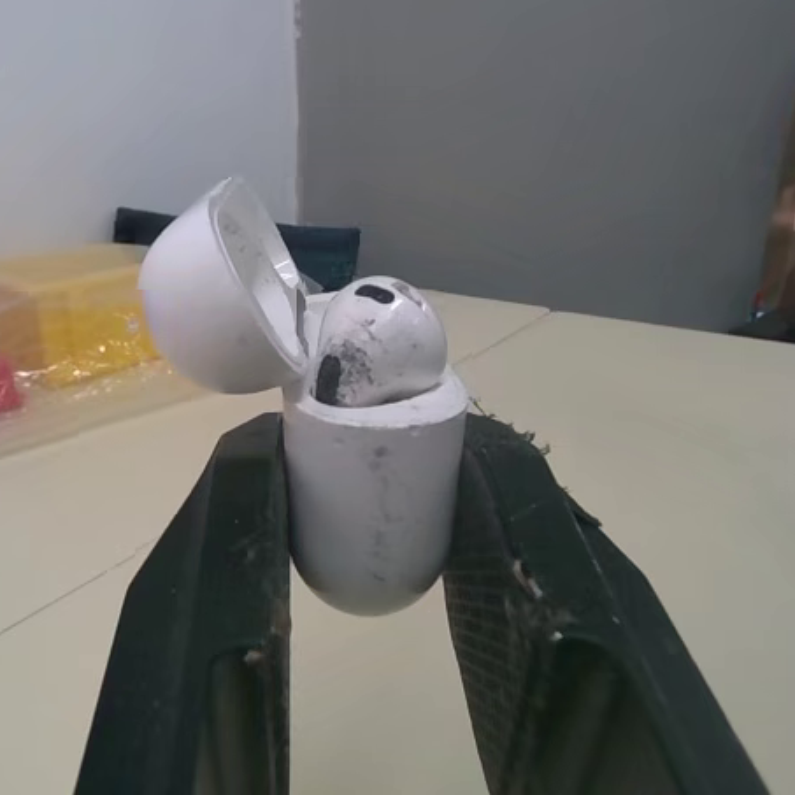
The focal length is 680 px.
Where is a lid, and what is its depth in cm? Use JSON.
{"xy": [220, 278], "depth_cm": 6.8}
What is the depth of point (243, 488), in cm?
7.0
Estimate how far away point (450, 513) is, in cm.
7.7
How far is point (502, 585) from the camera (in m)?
0.06
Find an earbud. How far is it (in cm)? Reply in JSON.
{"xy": [383, 343], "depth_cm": 7.0}
